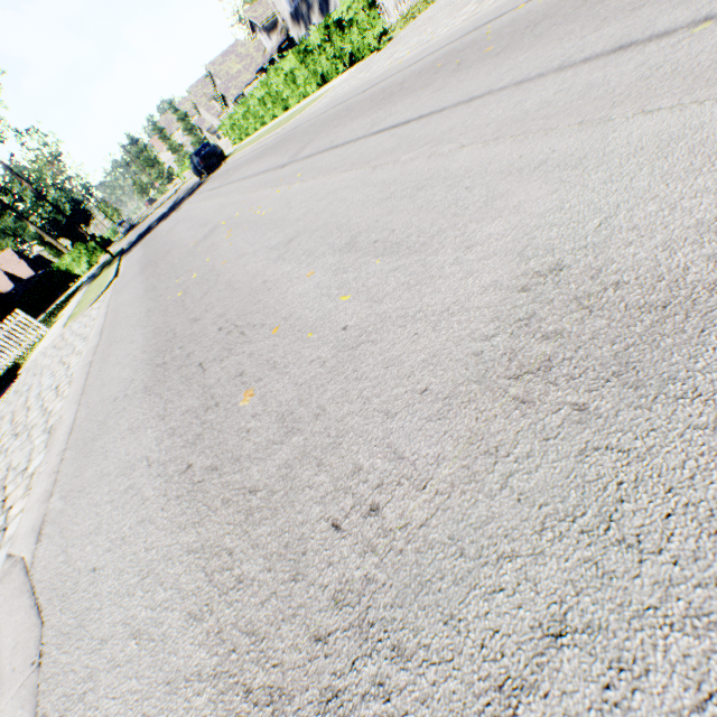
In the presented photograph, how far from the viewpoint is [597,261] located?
1459 mm

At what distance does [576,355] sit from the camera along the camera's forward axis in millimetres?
1255

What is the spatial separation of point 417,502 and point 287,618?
1.97ft

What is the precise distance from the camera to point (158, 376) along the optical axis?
353 centimetres

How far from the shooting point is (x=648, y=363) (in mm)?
1104

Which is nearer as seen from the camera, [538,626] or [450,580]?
[538,626]

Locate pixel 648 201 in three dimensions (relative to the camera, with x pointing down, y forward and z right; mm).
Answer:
(-665, 1516, 1224)

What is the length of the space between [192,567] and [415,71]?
7.91m

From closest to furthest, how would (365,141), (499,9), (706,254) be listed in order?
(706,254), (365,141), (499,9)

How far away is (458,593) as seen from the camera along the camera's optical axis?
0.99 meters

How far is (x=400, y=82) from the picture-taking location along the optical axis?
650 cm

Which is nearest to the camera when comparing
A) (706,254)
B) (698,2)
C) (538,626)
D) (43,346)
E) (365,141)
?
(538,626)

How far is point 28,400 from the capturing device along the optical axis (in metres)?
6.52

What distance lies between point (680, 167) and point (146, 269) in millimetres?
11165

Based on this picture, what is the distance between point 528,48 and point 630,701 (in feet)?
16.4

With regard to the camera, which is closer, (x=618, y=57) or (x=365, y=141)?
(x=618, y=57)

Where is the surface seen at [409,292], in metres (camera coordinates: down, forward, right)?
(-0.38, 2.06, 0.29)

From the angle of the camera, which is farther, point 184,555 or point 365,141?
point 365,141

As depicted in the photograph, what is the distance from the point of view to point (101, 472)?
2826 mm

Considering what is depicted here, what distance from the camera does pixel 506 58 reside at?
12.7ft

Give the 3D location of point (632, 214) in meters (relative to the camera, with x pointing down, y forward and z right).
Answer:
(-0.61, 1.52, 1.16)

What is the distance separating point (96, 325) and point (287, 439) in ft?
28.3

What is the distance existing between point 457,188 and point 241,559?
2.59 metres
